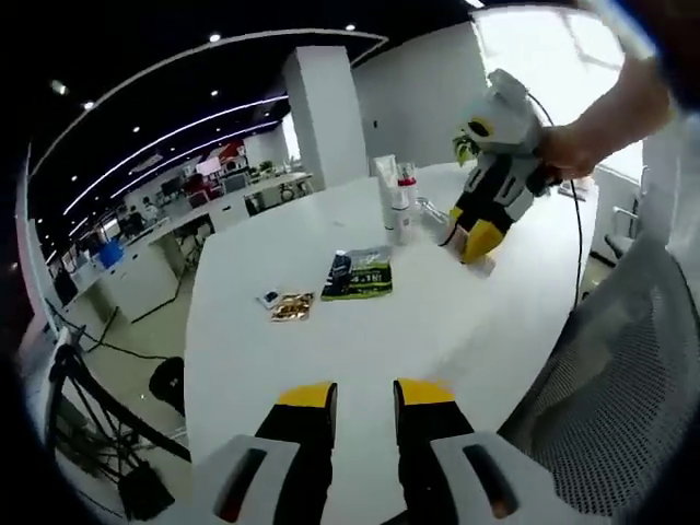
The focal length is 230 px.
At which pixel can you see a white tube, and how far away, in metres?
(386, 188), 0.430 metres

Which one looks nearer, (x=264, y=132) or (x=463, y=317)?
(x=463, y=317)

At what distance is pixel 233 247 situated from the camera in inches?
26.56

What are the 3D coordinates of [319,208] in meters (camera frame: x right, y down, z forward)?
(-0.160, -0.262, 0.847)

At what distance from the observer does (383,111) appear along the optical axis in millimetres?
2835

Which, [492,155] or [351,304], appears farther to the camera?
[351,304]

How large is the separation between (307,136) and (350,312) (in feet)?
9.447

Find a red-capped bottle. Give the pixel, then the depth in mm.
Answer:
(405,206), 433 mm

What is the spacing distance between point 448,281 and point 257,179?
17.209 feet

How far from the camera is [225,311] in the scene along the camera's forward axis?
380 millimetres

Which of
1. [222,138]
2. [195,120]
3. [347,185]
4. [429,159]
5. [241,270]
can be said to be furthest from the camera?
[222,138]

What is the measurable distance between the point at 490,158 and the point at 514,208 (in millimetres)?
76

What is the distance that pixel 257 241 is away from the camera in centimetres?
67.2

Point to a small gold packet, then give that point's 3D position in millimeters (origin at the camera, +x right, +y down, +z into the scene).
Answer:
(292, 306), at (-111, 48, 359)

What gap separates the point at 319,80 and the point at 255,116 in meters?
3.779

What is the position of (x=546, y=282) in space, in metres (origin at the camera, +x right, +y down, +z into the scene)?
(0.312, 0.010, 0.300)

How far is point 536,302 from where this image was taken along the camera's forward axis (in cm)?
27.2

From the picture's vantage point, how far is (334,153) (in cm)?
257.8

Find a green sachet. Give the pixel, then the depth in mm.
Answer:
[360,273], 402 mm

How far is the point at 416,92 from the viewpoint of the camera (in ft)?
7.438

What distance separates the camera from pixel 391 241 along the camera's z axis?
491 millimetres

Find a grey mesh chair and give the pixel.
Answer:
(623, 372)
